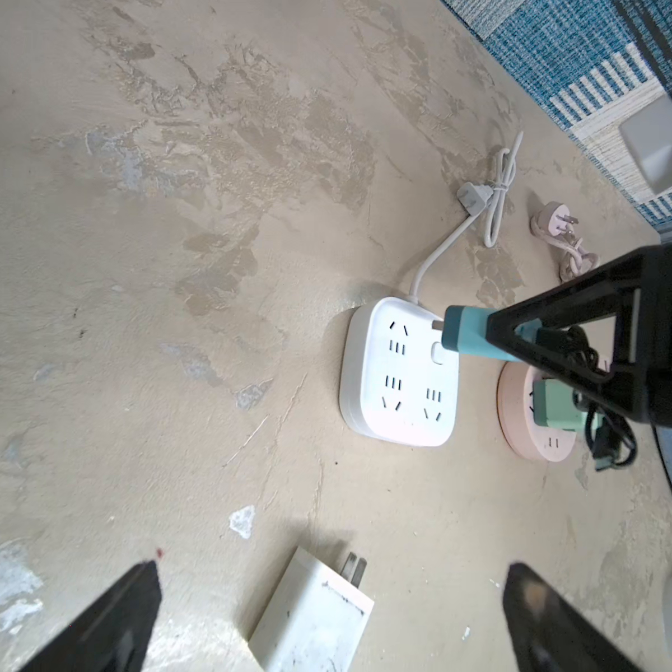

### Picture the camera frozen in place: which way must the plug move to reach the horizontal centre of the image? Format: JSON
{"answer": "left"}

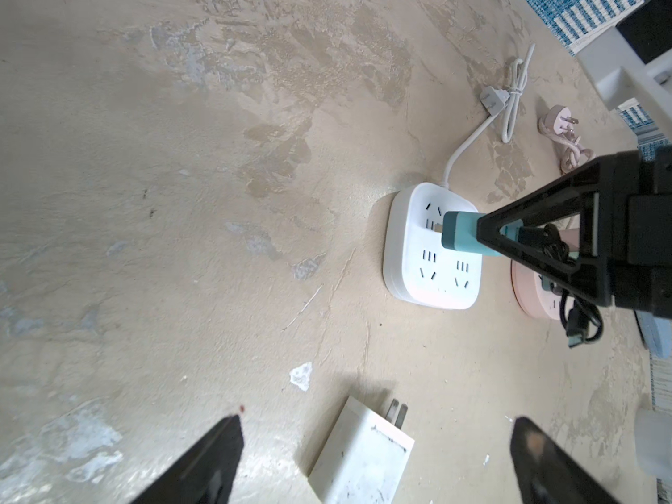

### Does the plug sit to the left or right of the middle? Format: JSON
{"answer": "right"}

